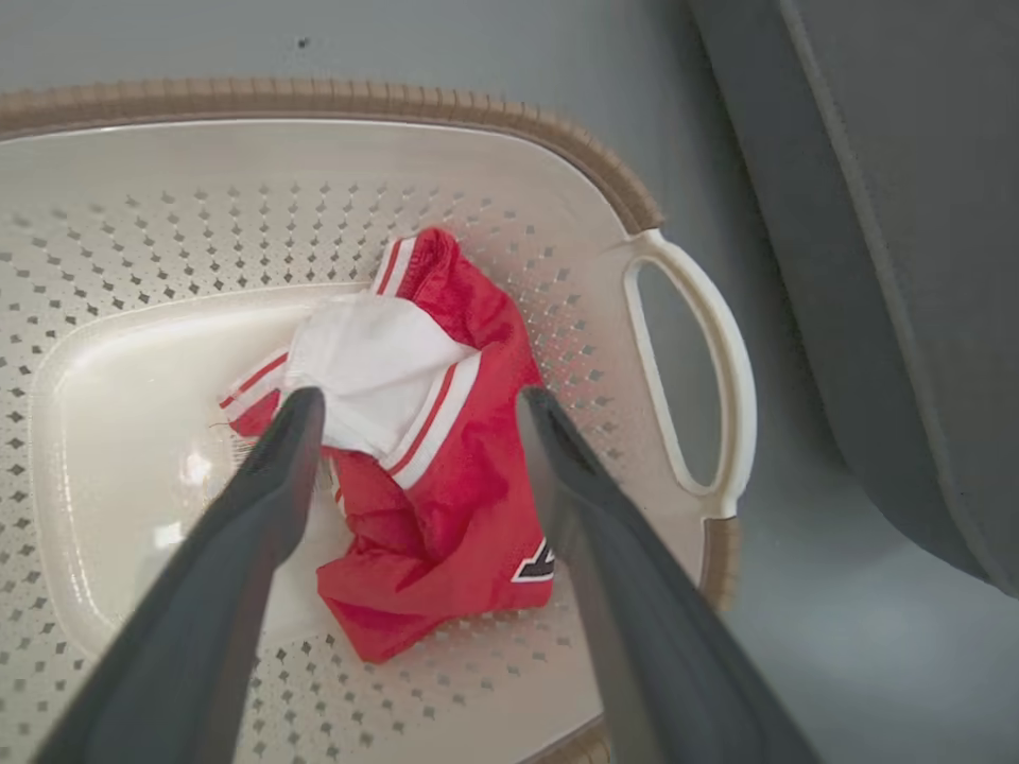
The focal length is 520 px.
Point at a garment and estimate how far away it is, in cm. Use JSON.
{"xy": [410, 351], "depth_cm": 24.6}
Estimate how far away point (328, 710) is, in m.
0.202
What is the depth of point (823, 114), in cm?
31.6
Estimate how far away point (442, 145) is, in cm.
21.0
